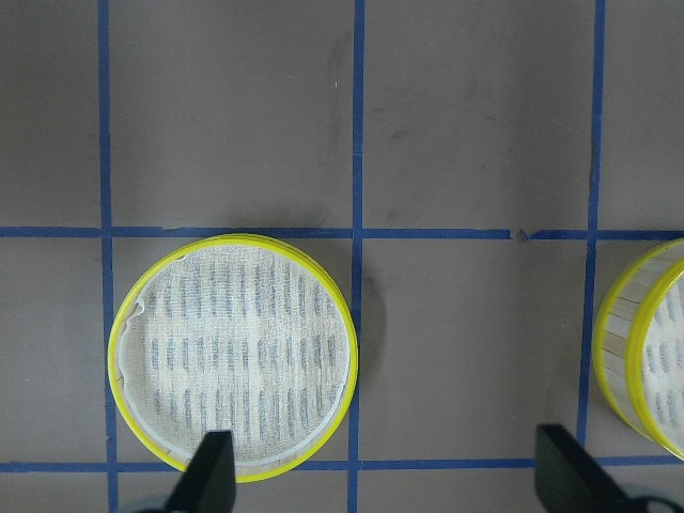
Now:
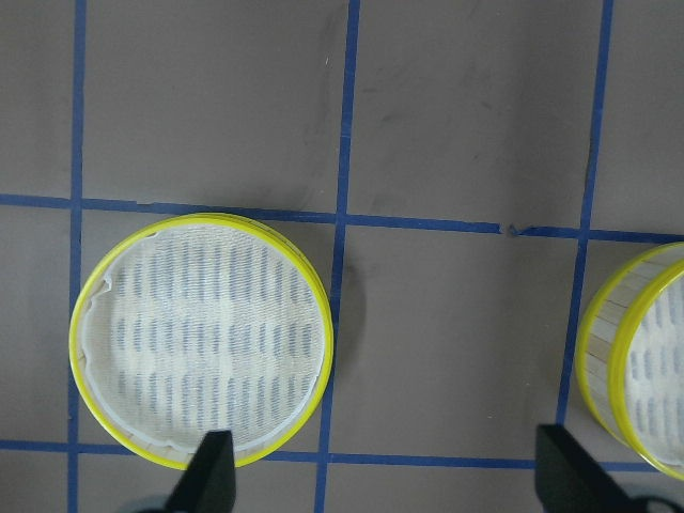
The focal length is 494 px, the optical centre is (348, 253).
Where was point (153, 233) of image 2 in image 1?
[181, 256]
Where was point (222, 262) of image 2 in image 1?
[248, 280]
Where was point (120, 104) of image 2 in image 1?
[144, 137]
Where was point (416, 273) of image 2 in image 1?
[432, 281]
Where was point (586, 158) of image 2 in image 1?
[589, 162]
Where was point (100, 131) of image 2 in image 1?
[127, 164]
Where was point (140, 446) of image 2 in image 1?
[178, 460]
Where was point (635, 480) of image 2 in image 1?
[660, 473]
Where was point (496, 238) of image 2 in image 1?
[507, 244]
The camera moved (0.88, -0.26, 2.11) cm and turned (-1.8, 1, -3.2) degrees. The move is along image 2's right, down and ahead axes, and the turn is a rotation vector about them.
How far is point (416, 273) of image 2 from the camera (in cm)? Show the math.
In image 1: (432, 281)
Lens distortion: small
Corrected for the turn = (432, 281) rotated by (1.8, -1, 3.2) degrees = (422, 270)
Parallax in x = 422 - 416 = 6 px, too small to triangulate
Depth ≈ 47.9 cm
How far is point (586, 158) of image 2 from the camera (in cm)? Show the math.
In image 1: (589, 162)
Lens distortion: small
Corrected for the turn = (589, 162) rotated by (1.8, -1, 3.2) degrees = (585, 160)
Parallax in y = 160 - 158 = 2 px, too small to triangulate
Depth ≈ 47.5 cm
